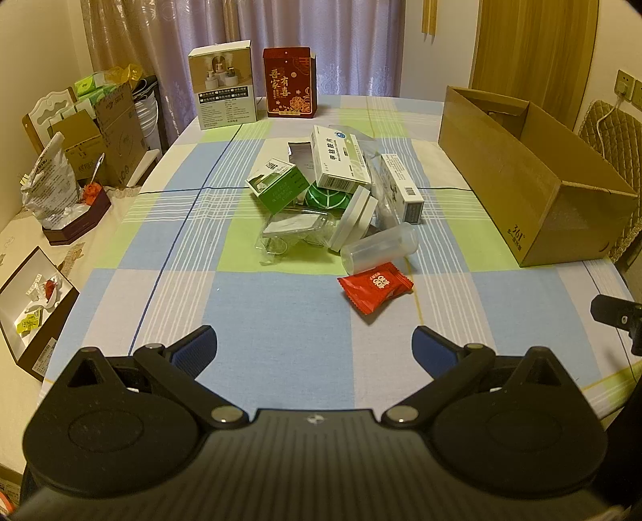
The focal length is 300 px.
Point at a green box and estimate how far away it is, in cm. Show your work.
Pixel: (277, 183)
Edges: (258, 198), (296, 167)
Apparent size = √((296 - 258)² + (198 - 167)²) = 49 px
Physical size ≈ 5.6 cm
Distance from the camera = focal length · physical size / apparent size = 300 · 5.6 / 49 = 34.3 cm
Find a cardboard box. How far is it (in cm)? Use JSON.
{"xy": [556, 201], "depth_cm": 24.6}
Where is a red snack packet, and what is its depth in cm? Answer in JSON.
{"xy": [368, 288], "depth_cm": 28.8}
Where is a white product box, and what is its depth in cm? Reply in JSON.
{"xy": [402, 192], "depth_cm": 36.7}
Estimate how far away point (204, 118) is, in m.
0.588
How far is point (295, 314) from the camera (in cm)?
29.0
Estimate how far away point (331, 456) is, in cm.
4.8
